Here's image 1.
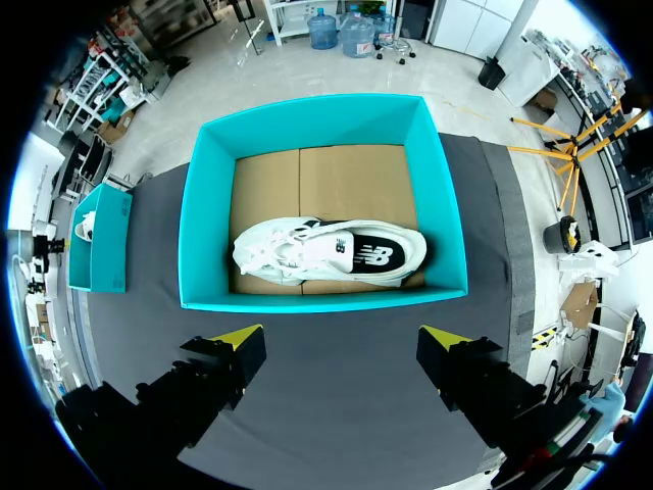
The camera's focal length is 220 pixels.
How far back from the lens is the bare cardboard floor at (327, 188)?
The distance between the lens and the bare cardboard floor at (327, 188) is 14.9 inches.
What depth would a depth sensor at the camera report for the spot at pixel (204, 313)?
The depth of the spot at pixel (204, 313) is 14.1 inches.
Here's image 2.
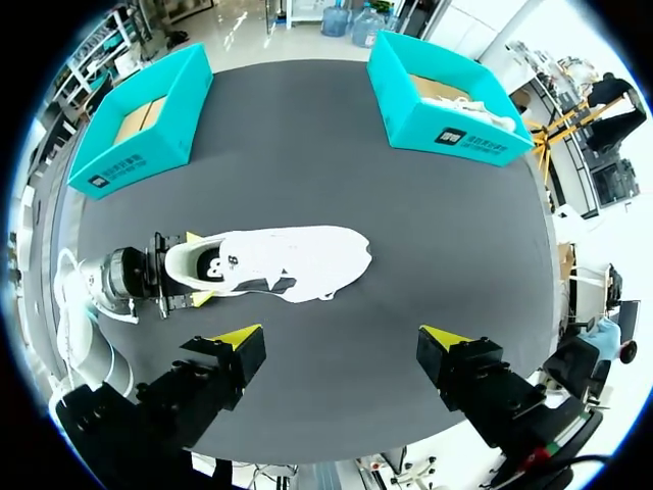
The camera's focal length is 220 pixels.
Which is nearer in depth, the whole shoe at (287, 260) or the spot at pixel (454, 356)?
Out of the whole shoe at (287, 260) and the spot at pixel (454, 356), closest to the camera is the spot at pixel (454, 356).
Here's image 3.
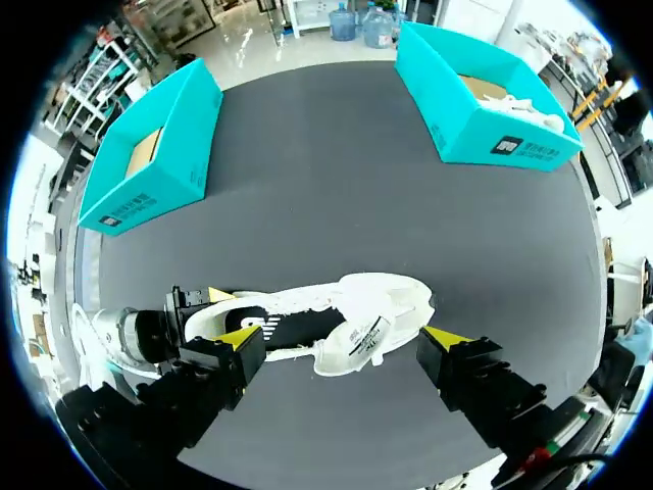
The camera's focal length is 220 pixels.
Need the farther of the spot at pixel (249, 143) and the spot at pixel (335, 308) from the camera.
Between the spot at pixel (249, 143) and the spot at pixel (335, 308), the more distant from the lens is the spot at pixel (249, 143).
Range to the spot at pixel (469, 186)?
Along the camera's viewing axis, the spot at pixel (469, 186) is 12.2 inches out.
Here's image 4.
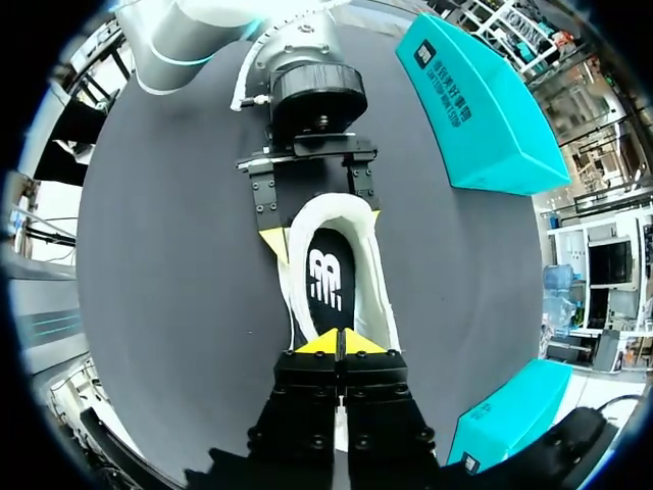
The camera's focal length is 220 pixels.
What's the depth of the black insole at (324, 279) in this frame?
From the lens, the black insole at (324, 279) is about 7.9 inches away.
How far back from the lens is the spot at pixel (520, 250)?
The spot at pixel (520, 250) appears at a camera distance of 13.4 inches.
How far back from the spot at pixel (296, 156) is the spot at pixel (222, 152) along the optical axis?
The spot at pixel (222, 152) is more remote from the camera than the spot at pixel (296, 156) by 2.0 inches.
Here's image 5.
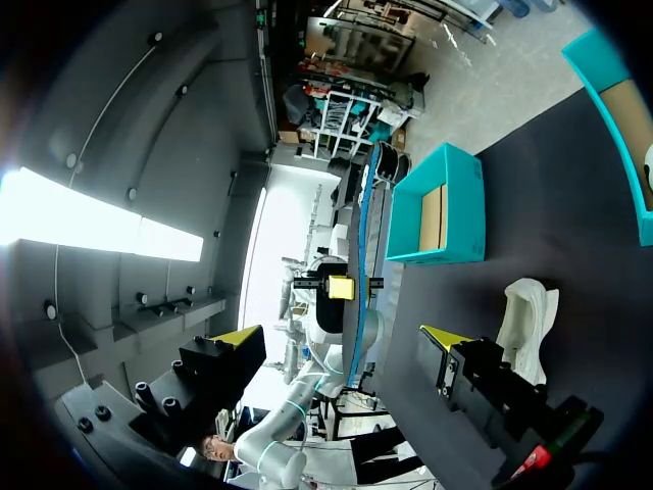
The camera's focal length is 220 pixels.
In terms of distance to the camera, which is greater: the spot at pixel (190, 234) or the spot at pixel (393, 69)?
Of the spot at pixel (190, 234) and the spot at pixel (393, 69), the one farther from the camera is the spot at pixel (393, 69).
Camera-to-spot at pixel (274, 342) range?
The estimated depth of the spot at pixel (274, 342) from the camera is 176.2 inches.
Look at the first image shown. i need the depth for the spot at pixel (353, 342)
From where the picture was taken, the spot at pixel (353, 342) is about 13.7 inches away.
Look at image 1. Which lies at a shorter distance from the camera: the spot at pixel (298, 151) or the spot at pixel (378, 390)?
Looking at the spot at pixel (298, 151) and the spot at pixel (378, 390), the camera sits closer to the spot at pixel (378, 390).
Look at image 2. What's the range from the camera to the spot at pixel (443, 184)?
The camera's distance to the spot at pixel (443, 184) comes out to 15.9 inches.
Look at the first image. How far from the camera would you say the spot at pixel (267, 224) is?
From where the picture was taken, the spot at pixel (267, 224) is about 12.8 inches away.
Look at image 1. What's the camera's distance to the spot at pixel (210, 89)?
The range from the camera to the spot at pixel (210, 89) is 54.5 inches.
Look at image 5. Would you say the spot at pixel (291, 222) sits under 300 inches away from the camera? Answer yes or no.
Yes
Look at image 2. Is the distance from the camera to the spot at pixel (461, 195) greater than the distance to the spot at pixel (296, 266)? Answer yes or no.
Yes
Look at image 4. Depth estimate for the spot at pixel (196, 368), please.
The spot at pixel (196, 368) has a depth from the camera of 7.4 inches.
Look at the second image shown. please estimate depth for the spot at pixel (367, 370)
The distance between the lens and the spot at pixel (367, 370) is 13.1 inches.
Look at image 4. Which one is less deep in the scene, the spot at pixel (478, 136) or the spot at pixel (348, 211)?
Depth-wise, of the spot at pixel (478, 136) and the spot at pixel (348, 211), the nearer is the spot at pixel (348, 211).
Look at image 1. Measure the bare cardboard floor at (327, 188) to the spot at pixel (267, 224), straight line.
Between the bare cardboard floor at (327, 188) and the spot at pixel (267, 224), the distance is 5.0 inches.
